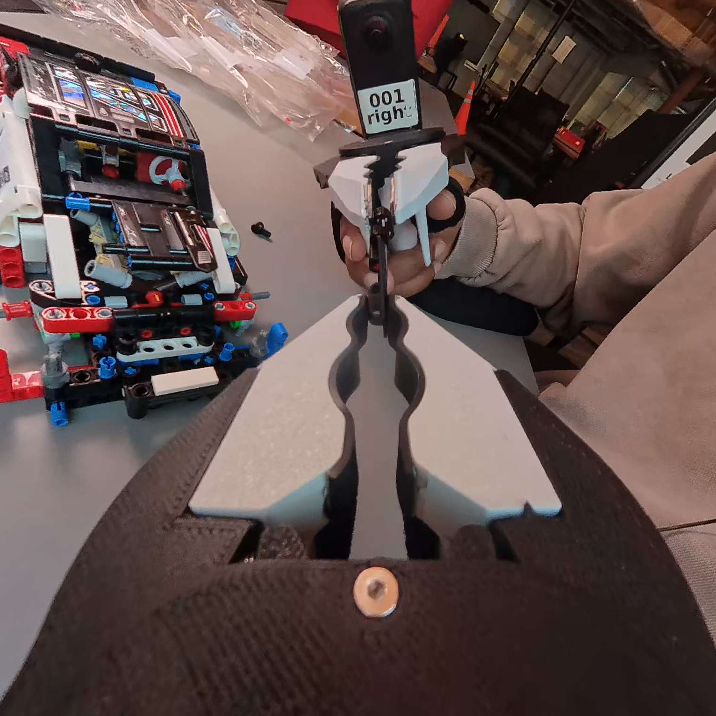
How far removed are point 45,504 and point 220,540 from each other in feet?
0.385

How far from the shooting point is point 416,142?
0.228m

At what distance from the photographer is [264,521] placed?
66 mm

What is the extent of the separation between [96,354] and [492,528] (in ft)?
0.551

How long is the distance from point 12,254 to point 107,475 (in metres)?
0.110

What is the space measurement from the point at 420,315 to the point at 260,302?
16.0 centimetres

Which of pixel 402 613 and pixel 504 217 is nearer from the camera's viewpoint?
pixel 402 613

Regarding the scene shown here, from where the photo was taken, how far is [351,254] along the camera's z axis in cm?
21.5

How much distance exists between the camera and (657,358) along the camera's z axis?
0.242m

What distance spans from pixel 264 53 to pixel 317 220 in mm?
259

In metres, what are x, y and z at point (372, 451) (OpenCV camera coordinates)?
(0.009, 0.051, 0.213)

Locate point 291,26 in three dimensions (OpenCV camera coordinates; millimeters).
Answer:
(-77, -391, 423)

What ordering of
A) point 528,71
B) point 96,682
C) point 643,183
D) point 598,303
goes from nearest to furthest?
1. point 96,682
2. point 598,303
3. point 643,183
4. point 528,71

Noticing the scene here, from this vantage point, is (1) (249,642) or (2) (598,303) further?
(2) (598,303)

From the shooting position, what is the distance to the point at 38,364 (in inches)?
6.64

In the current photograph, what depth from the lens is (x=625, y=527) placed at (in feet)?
0.201

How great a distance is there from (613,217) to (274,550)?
408mm

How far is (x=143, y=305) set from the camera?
17.5cm

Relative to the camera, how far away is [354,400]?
0.232 m

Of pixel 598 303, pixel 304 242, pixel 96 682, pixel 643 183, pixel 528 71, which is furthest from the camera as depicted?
pixel 528 71

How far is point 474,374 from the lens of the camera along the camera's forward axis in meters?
0.094

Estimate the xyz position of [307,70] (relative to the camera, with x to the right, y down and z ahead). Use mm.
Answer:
(-62, -365, 457)

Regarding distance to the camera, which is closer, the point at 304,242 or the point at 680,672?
the point at 680,672
